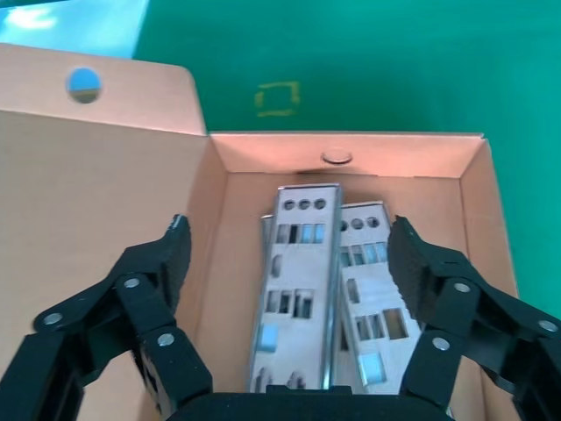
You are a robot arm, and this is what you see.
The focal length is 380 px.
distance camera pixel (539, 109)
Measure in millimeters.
284 millimeters
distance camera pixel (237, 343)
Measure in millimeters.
227 millimeters
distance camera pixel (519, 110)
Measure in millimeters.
286 millimeters
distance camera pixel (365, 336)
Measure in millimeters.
211 millimeters
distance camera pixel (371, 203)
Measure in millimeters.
254 millimeters
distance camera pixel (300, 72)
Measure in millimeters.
322 millimeters
